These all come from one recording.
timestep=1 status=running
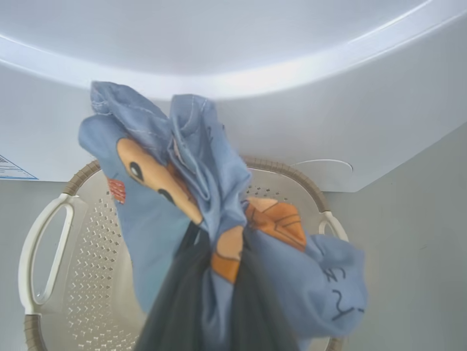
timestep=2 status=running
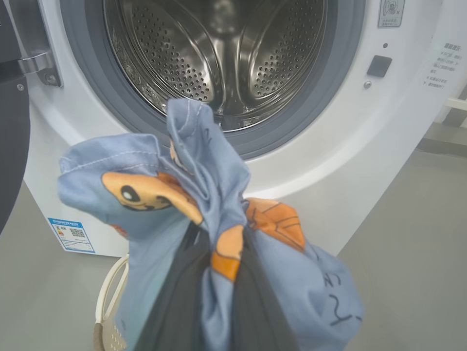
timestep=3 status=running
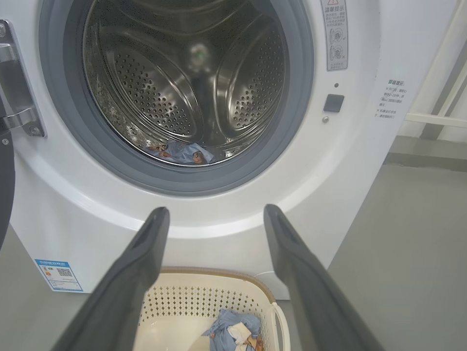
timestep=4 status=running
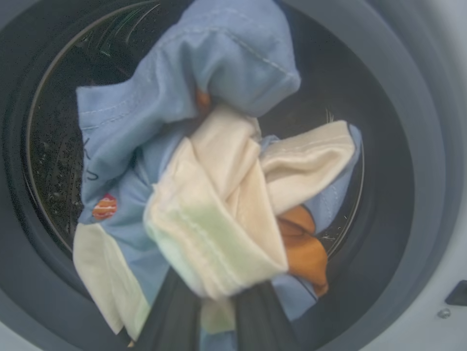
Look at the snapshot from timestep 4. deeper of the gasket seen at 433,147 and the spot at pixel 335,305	The spot at pixel 335,305
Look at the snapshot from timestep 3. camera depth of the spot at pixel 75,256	16.2 inches
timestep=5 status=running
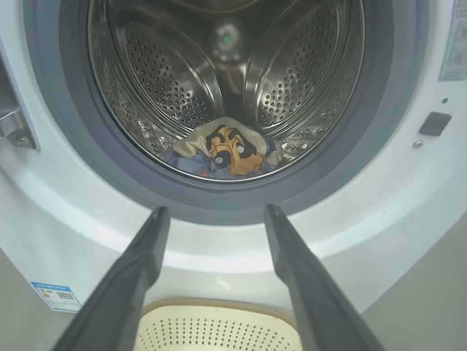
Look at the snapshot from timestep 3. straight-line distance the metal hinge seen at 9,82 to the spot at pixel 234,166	11.7 inches
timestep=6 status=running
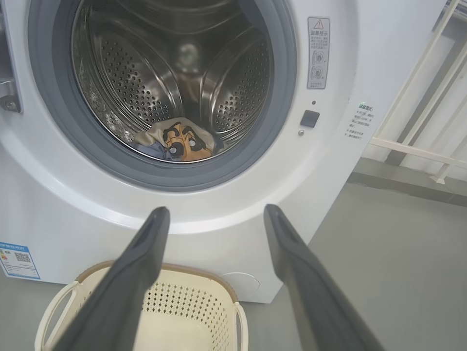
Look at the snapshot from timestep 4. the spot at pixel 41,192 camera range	8.0 inches
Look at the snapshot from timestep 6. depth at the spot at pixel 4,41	9.2 inches
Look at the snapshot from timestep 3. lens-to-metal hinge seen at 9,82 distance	9.6 inches
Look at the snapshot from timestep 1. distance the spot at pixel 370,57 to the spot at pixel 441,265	15.0 inches
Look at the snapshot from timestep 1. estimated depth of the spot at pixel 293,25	5.8 inches
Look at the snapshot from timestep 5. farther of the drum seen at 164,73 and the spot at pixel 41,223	The drum seen at 164,73
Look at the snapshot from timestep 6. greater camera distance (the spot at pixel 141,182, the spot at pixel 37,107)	The spot at pixel 141,182
